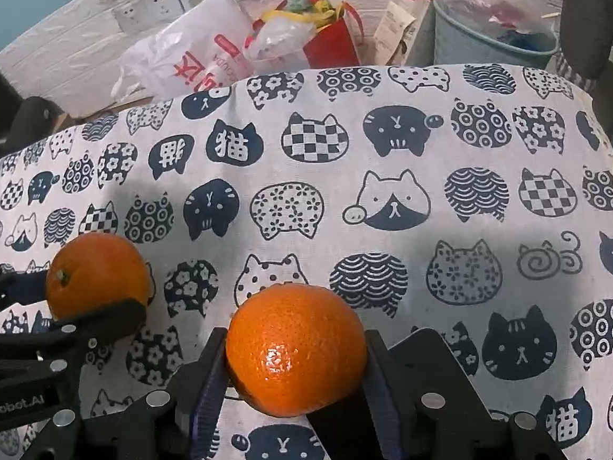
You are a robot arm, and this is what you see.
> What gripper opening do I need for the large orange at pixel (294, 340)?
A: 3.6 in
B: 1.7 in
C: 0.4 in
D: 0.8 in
B: 1.7 in
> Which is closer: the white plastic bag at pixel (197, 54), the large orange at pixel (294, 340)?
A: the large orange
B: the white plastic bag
A: the large orange
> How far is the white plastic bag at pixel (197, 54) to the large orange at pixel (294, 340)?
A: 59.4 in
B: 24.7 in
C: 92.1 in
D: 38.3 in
B: 24.7 in
